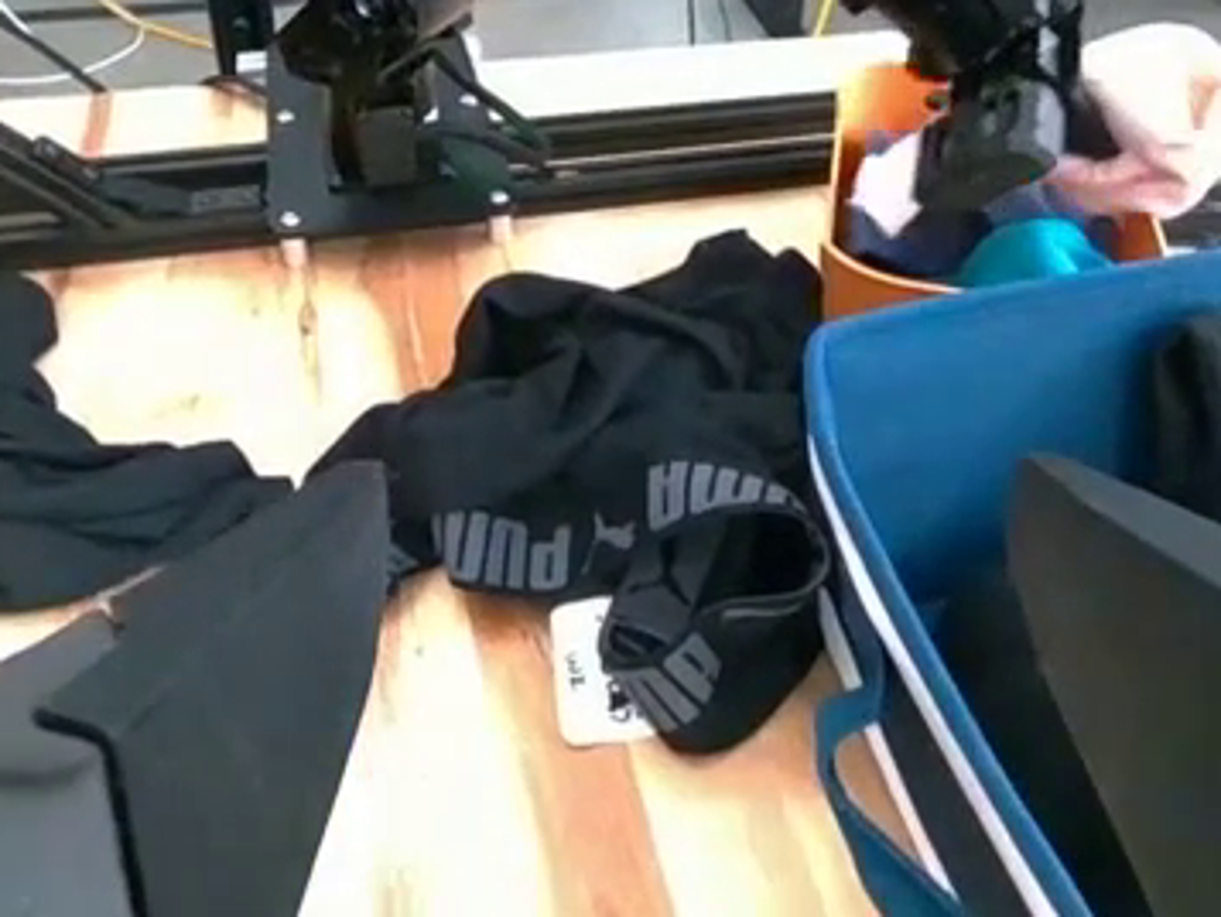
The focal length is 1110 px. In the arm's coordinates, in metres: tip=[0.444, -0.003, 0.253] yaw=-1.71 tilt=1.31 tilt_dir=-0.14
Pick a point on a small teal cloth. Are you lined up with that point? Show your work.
Small teal cloth: at (1027, 251)
Spot straight below the gripper: below the image
Error right in the image ≈ 0.163 m
Error up in the image ≈ 0.320 m
Image right, in the arm's axes = (cos(yaw), sin(yaw)) = (cos(-1.71), sin(-1.71)) = (-0.139, -0.990)
Image up, in the arm's axes = (-sin(yaw), cos(yaw)) = (0.990, -0.139)
Move = error right * image right + error up * image up = 0.163 * (-0.139, -0.990) + 0.320 * (0.990, -0.139) = (0.294, -0.206) m
Target = tip + move = (0.444, -0.003) + (0.294, -0.206) = (0.738, -0.209) m
Distance to move = sqrt(0.294^2 + (-0.206)^2) = 0.359 m
Lined up (within 0.02 m)? 0.359 >= 0.02, so no
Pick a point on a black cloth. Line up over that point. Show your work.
Black cloth: at (596, 460)
Spot straight below the gripper: below the image
Error right in the image ≈ -0.019 m
Error up in the image ≈ 0.223 m
Image right, in the arm's axes = (cos(yaw), sin(yaw)) = (cos(-1.71), sin(-1.71)) = (-0.139, -0.990)
Image up, in the arm's axes = (-sin(yaw), cos(yaw)) = (0.990, -0.139)
Move = error right * image right + error up * image up = -0.019 * (-0.139, -0.990) + 0.223 * (0.990, -0.139) = (0.223, -0.012) m
Target = tip + move = (0.444, -0.003) + (0.223, -0.012) = (0.667, -0.015) m
Distance to move = sqrt(0.223^2 + (-0.012)^2) = 0.223 m
Lined up before moving (within 0.02 m)? 0.223 >= 0.02, so no
